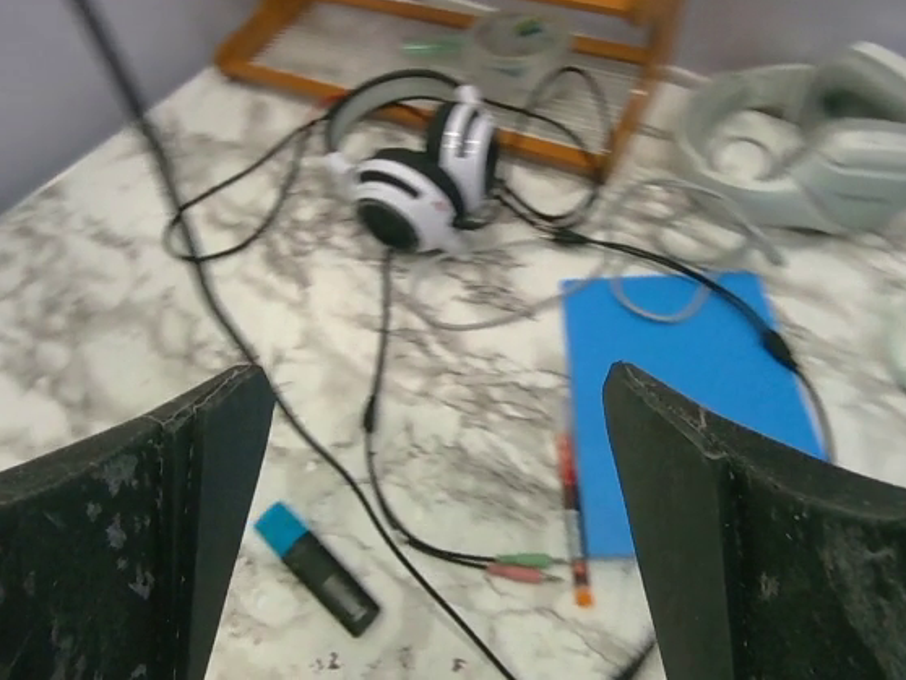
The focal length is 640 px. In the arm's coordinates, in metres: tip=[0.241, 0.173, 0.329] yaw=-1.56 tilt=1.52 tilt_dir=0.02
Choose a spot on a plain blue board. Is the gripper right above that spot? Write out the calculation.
Plain blue board: at (710, 356)
Going straight down, the gripper lands at: (505, 624)
Error right in the picture ≈ 0.165 m
Error up in the picture ≈ 0.175 m
Picture right, in the arm's axes = (cos(yaw), sin(yaw)) = (cos(-1.56), sin(-1.56)) = (0.011, -1.000)
Picture up, in the arm's axes = (-sin(yaw), cos(yaw)) = (1.000, 0.011)
Move = error right × picture right + error up × picture up = 0.165 × (0.011, -1.000) + 0.175 × (1.000, 0.011) = (0.177, -0.163) m
Target = tip + move = (0.241, 0.173) + (0.177, -0.163) = (0.418, 0.010) m
Distance to move = √(0.177² + (-0.163)²) = 0.241 m
Lined up (within 0.02 m)? 0.241 ≥ 0.02, so no
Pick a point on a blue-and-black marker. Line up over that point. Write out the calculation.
Blue-and-black marker: at (312, 565)
Going straight down, the gripper lands at: (505, 624)
Error right in the picture ≈ -0.125 m
Error up in the picture ≈ 0.036 m
Picture right, in the arm's axes = (cos(yaw), sin(yaw)) = (cos(-1.56), sin(-1.56)) = (0.011, -1.000)
Picture up, in the arm's axes = (-sin(yaw), cos(yaw)) = (1.000, 0.011)
Move = error right × picture right + error up × picture up = -0.125 × (0.011, -1.000) + 0.036 × (1.000, 0.011) = (0.035, 0.125) m
Target = tip + move = (0.241, 0.173) + (0.035, 0.125) = (0.276, 0.298) m
Distance to move = √(0.035² + 0.125²) = 0.130 m
Lined up already (within 0.02 m)? 0.130 ≥ 0.02, so no
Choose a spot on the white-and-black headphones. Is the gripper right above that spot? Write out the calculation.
White-and-black headphones: at (413, 197)
Going straight down, the gripper lands at: (505, 624)
Error right in the picture ≈ -0.052 m
Error up in the picture ≈ 0.296 m
Picture right, in the arm's axes = (cos(yaw), sin(yaw)) = (cos(-1.56), sin(-1.56)) = (0.011, -1.000)
Picture up, in the arm's axes = (-sin(yaw), cos(yaw)) = (1.000, 0.011)
Move = error right × picture right + error up × picture up = -0.052 × (0.011, -1.000) + 0.296 × (1.000, 0.011) = (0.295, 0.055) m
Target = tip + move = (0.241, 0.173) + (0.295, 0.055) = (0.536, 0.228) m
Distance to move = √(0.295² + 0.055²) = 0.300 m
Lined up (within 0.02 m)? 0.300 ≥ 0.02, so no
